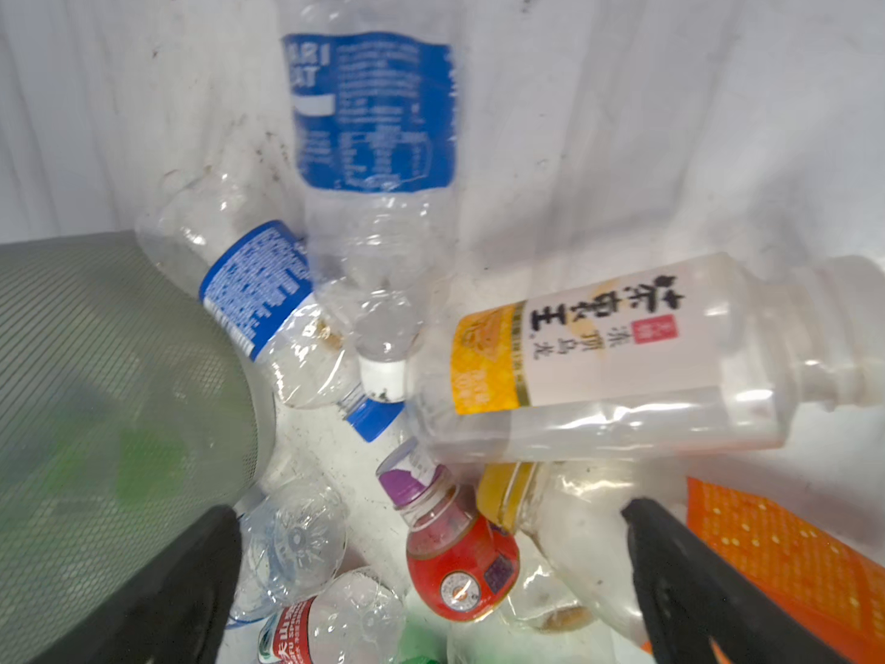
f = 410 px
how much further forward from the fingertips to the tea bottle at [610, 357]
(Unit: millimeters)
47 mm
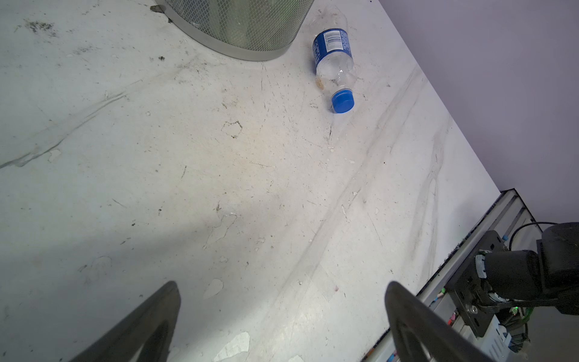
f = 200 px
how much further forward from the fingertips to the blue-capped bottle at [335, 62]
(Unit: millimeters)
272 mm
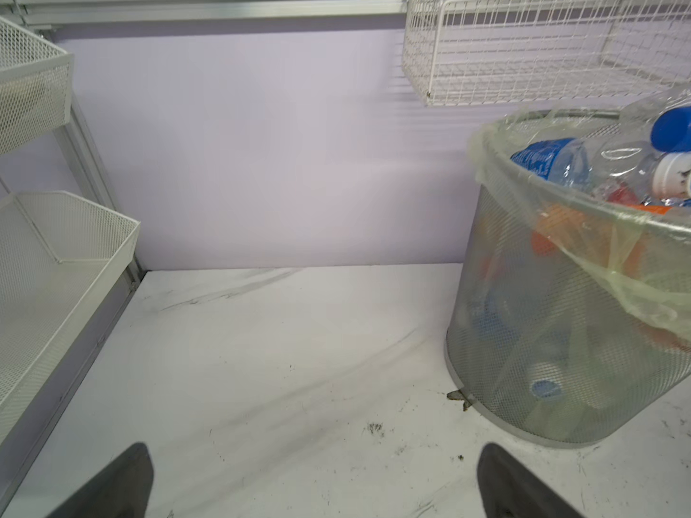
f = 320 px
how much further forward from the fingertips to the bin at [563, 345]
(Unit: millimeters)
167 mm
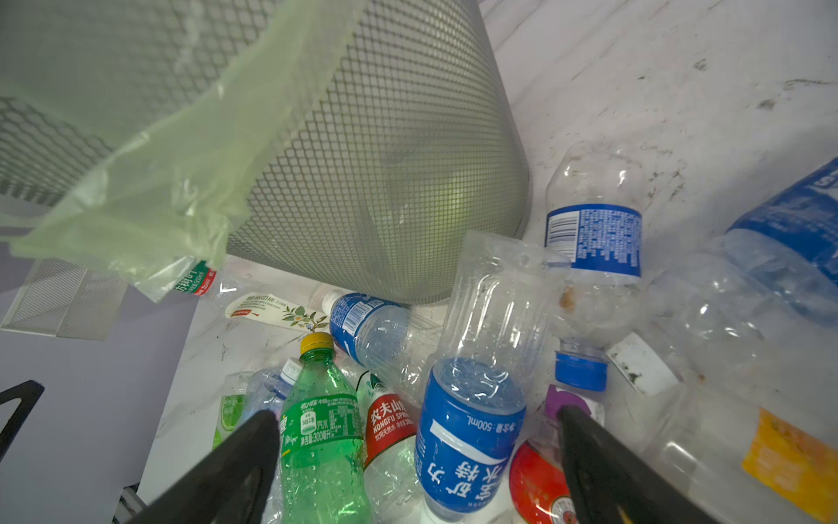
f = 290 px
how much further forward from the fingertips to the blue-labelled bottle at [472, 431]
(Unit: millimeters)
53 mm
